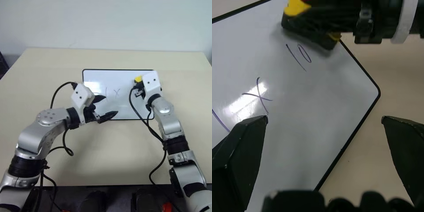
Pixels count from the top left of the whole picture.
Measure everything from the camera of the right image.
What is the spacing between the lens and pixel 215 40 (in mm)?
167

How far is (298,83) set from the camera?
20.2cm

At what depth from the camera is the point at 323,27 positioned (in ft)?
0.559

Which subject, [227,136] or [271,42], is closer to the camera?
[227,136]

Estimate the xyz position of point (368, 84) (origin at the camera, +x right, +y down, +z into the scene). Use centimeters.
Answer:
(7.5, -3.2, 26.2)

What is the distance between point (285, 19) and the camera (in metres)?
0.183

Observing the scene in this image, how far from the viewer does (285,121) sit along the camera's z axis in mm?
180

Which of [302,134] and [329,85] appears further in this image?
[329,85]

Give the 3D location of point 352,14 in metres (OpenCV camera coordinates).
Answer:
(0.030, -0.078, 0.150)

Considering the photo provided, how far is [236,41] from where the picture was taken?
0.178m

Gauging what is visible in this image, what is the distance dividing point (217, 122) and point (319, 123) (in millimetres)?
103

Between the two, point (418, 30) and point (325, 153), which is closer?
point (418, 30)

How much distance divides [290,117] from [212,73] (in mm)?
85

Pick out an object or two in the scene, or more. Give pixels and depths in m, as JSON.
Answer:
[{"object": "drawings", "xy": [258, 96], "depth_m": 0.173}]

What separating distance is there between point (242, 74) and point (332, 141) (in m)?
0.121

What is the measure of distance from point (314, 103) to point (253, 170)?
0.134m

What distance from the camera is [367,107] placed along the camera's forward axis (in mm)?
246

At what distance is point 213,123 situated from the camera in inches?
5.73
